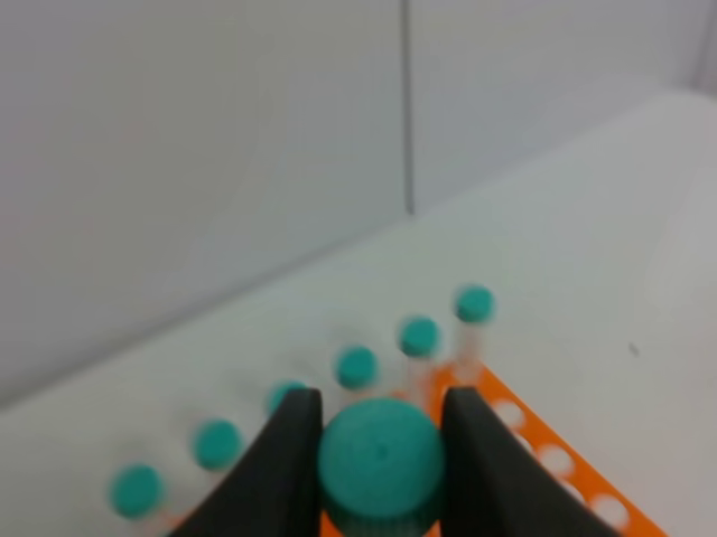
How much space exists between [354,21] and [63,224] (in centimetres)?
22.2

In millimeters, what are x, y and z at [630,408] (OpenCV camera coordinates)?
(168, 86, 433)

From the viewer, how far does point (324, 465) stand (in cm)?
10.7

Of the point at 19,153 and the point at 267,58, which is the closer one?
the point at 19,153

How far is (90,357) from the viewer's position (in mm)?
481

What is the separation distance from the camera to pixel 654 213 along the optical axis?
22.68 inches

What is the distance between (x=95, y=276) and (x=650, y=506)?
14.31 inches

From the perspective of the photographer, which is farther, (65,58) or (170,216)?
(170,216)

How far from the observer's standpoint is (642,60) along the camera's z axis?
2.206 feet

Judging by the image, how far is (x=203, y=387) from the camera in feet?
1.527

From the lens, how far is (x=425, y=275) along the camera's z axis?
535 millimetres

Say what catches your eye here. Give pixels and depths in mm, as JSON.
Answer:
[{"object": "test tube", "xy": [379, 459], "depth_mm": 107}]

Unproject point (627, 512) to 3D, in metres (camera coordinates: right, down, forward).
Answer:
(0.123, 0.112, 0.320)

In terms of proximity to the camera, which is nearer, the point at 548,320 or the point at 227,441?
the point at 227,441

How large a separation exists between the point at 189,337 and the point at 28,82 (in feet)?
0.702

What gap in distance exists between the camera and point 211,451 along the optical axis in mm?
291

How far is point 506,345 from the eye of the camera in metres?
0.477

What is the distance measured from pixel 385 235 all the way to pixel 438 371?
215mm
